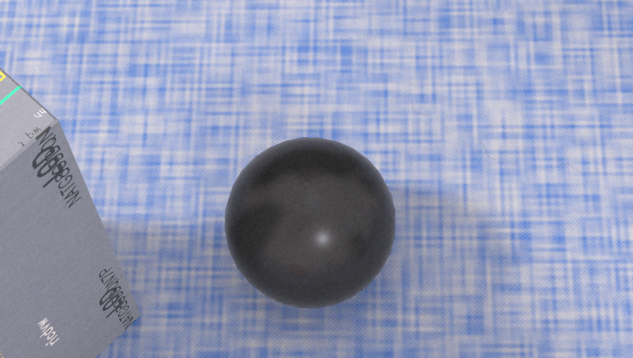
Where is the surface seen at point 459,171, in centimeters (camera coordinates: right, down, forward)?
(6.0, -0.3, 61.0)

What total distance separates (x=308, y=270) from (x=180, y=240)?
0.276 ft

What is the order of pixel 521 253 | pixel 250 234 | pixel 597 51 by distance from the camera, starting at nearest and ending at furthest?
1. pixel 250 234
2. pixel 521 253
3. pixel 597 51

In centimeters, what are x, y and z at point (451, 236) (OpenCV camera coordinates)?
(5.5, 2.4, 59.7)

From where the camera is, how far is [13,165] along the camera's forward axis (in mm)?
433

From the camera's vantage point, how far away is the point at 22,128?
0.435m

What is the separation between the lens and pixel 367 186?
1.786ft

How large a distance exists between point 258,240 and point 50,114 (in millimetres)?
125

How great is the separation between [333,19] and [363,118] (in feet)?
0.170

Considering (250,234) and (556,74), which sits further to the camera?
(556,74)

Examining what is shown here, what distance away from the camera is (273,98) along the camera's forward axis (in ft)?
2.062

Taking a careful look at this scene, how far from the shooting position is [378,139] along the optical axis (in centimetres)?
61.8

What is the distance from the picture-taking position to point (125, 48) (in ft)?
2.107

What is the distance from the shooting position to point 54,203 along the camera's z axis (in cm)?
46.9

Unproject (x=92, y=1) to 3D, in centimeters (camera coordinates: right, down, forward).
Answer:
(-10.1, -8.0, 65.4)

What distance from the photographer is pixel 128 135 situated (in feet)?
2.045

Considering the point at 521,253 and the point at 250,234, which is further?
the point at 521,253

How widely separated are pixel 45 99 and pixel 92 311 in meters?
0.125

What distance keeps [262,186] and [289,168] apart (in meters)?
0.012

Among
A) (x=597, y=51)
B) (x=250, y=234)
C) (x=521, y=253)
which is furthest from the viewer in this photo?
(x=597, y=51)

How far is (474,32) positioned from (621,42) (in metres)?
0.064

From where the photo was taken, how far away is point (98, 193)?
0.612 m

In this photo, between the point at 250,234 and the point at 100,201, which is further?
the point at 100,201
